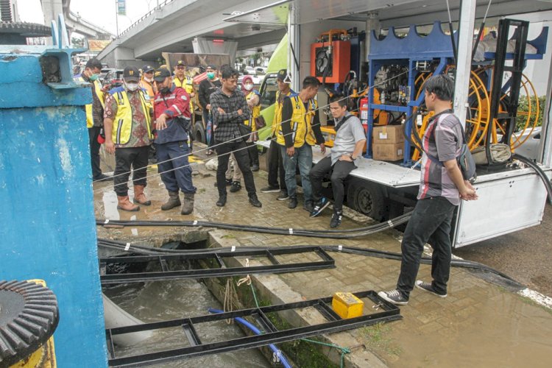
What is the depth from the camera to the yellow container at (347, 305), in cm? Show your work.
Edges: (331, 305), (364, 305)
Actual size across the view ≈ 26.2 cm
Size in the image = 364 − 331 = 33 px
Focal length ≈ 430 px
Depth = focal length × actual size / size in the image = 430 × 26.2 / 33 = 341.4 cm
